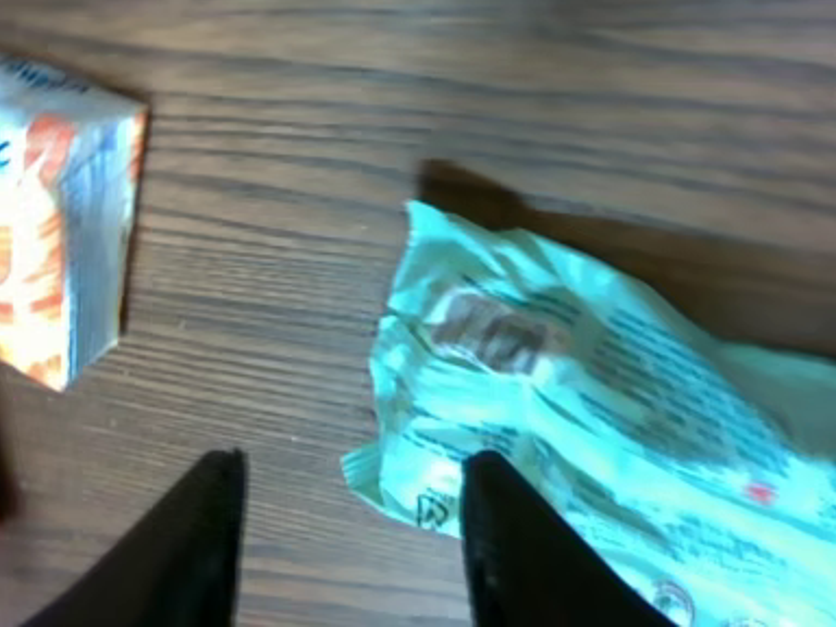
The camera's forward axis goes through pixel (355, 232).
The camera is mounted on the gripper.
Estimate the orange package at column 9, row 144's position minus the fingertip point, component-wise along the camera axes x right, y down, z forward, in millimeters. (-71, -53, 50)
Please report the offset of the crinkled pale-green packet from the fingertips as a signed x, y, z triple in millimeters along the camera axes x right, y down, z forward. (81, 12, 34)
